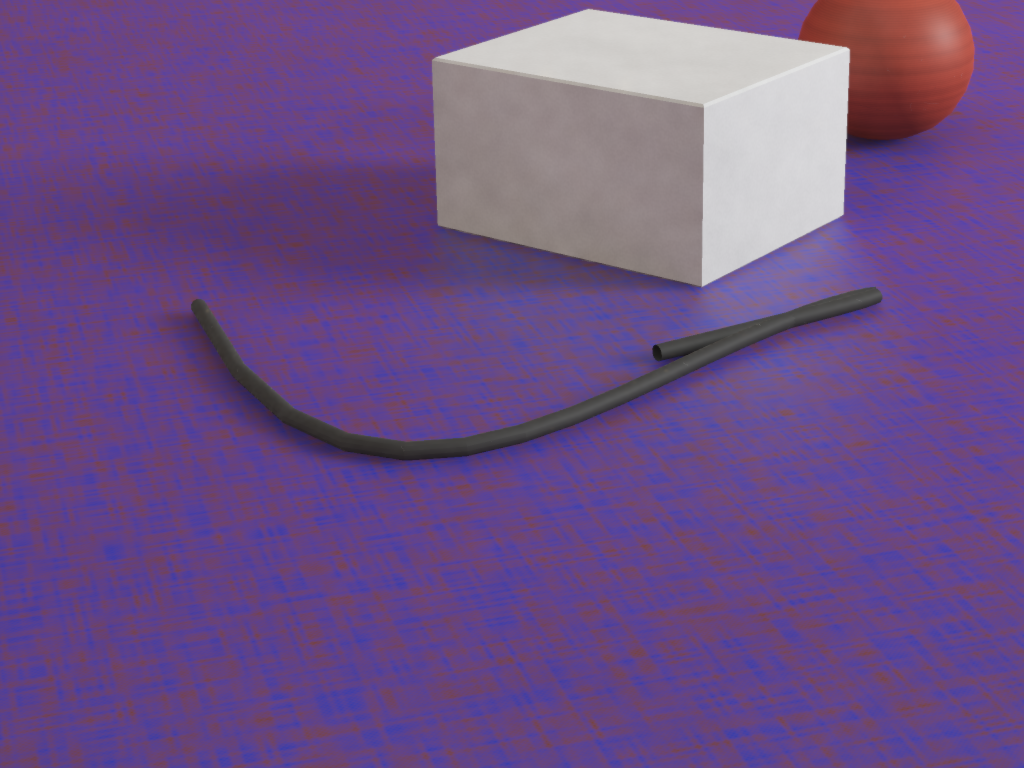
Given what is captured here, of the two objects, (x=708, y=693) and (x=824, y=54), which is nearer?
(x=708, y=693)

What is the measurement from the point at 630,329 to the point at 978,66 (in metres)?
0.319

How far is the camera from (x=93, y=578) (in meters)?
0.460

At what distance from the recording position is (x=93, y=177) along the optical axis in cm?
73.4

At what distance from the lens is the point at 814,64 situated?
0.641 meters

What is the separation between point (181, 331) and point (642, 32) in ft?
0.605

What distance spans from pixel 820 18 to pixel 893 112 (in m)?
0.041

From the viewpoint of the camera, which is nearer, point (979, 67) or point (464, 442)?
point (464, 442)

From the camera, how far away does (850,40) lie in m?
0.725

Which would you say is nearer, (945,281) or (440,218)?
(945,281)

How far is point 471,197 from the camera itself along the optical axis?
2.173ft

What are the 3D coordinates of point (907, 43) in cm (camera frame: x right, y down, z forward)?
(13.3, -11.4, 72.0)

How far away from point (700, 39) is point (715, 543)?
9.68 inches

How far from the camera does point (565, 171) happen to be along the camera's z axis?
0.636m

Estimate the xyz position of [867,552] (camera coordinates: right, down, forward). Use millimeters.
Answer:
(77, 36, 463)

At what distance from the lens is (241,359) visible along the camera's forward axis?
22.23 inches

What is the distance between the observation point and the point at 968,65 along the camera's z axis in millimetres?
736
